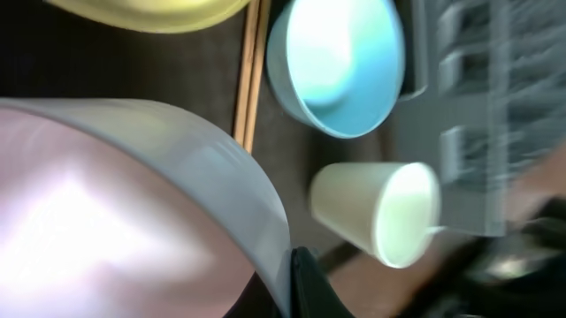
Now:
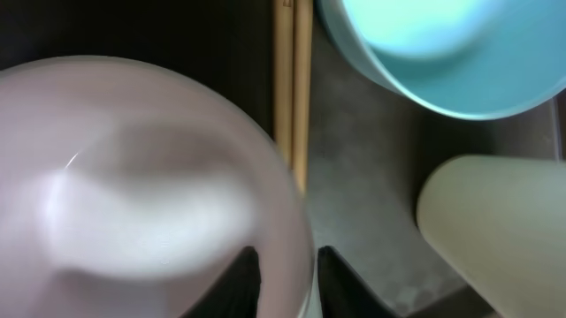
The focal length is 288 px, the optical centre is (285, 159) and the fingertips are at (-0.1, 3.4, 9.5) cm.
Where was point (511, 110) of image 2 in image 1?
[362, 132]
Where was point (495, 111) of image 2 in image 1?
[356, 132]
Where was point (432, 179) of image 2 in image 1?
[317, 175]
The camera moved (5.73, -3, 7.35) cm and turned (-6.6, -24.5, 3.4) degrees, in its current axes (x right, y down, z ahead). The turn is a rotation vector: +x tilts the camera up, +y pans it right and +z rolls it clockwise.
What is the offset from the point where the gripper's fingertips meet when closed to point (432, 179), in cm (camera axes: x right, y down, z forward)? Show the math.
Match in image 1: (317, 175)
Lens distortion: small
Without the rotation = (317, 175) rotated by (6.6, 24.5, -3.4) degrees = (457, 135)
Parallax in y = 135 - 179 = -44 px
Pixels from centre = 135 - 159 = -24 px
Depth = (focal length * move down - pixels from centre * move ahead) / parallax = (288 * (-3) - (-24) * 7.35) / (-44) = (-864 - (-176.4)) / (-44) = -687.6 / (-44) = 15.6 cm
Right of the camera = (x - centre x) * depth / focal length = (432 - 285) * 15.6 / 288 = 8.0 cm
Down from the camera = (y - centre y) * depth / focal length = (179 - 159) * 15.6 / 288 = 1.1 cm
From the fingertips = (right, down, depth) - fingertips = (8.0, 1.1, 15.6) - (-0.1, 3.4, 9.5) = (8.1, -2.3, 6.1) cm
Would the fingertips close on that exact spot? no
